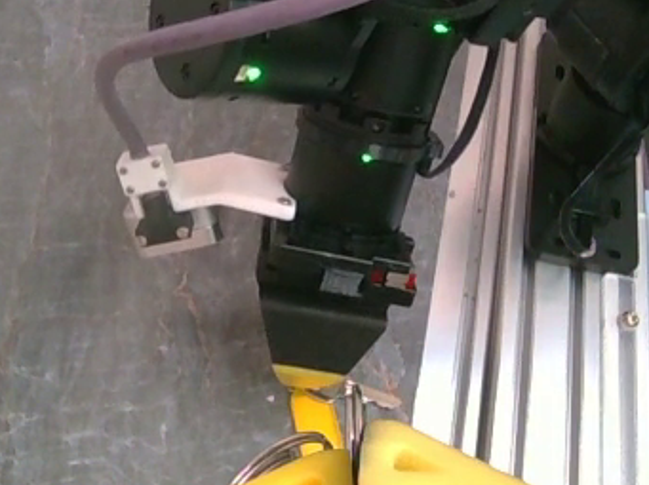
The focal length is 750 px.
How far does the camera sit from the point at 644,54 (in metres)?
0.38

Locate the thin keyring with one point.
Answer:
[276,455]

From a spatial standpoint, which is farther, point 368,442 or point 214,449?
point 214,449

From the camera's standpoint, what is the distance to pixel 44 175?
18.11 inches

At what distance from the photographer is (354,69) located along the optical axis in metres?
0.28

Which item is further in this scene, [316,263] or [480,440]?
[480,440]

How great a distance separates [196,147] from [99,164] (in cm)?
6.1

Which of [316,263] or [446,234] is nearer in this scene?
[316,263]

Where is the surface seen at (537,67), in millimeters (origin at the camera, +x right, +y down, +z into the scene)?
(159, -131, 547)

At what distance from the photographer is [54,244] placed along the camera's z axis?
437 millimetres

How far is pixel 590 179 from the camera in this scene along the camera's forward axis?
1.543ft

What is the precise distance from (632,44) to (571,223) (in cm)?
11.8

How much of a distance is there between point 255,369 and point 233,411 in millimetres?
25

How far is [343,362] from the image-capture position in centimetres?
35.2

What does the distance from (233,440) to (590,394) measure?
7.76 inches

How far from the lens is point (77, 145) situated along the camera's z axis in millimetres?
473

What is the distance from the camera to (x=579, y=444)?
0.40 meters

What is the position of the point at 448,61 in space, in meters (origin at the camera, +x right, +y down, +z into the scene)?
(0.049, -0.072, 0.291)
